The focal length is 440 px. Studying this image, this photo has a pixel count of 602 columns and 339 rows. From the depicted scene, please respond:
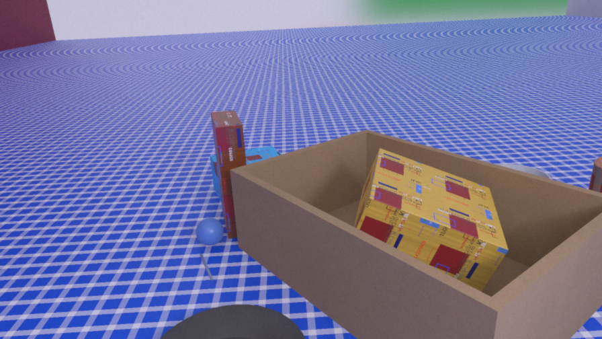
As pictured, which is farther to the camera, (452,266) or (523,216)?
(523,216)

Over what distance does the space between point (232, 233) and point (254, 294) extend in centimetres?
14.5

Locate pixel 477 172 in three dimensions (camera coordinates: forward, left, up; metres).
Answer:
(0.582, -0.231, -0.004)

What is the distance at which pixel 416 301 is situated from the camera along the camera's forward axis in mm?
376

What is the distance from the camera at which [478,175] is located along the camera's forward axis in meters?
0.582

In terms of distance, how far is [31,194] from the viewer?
85.3cm

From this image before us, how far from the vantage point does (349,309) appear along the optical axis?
0.457 m

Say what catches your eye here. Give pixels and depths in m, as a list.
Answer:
- box [433,218]: 0.454 m
- ball [209,231]: 0.625 m

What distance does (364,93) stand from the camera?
1.566 metres

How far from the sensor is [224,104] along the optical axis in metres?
1.506

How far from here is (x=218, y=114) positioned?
26.22 inches

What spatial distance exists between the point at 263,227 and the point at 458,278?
23.8 cm

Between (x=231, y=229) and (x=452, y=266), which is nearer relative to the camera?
(x=452, y=266)

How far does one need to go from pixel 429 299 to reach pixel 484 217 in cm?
16.5

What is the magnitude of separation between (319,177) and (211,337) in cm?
30.2

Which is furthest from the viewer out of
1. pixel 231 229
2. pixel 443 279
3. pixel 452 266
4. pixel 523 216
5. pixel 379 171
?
pixel 231 229

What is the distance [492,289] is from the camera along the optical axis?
520 millimetres

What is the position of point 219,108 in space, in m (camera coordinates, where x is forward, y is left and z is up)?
(1.454, 0.267, 0.199)
